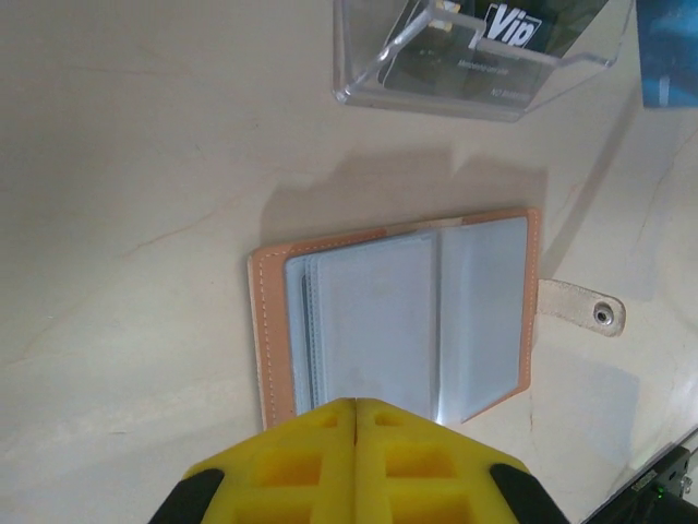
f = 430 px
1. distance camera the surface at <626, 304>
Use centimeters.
It's about 31.7 cm away.
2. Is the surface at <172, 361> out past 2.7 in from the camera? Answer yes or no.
Yes
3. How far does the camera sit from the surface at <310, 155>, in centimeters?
About 15.0 cm.
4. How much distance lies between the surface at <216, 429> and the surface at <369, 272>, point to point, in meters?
The distance is about 0.077 m.
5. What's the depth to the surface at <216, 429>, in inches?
The surface at <216, 429> sits about 5.8 in away.
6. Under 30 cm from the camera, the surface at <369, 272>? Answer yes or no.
Yes
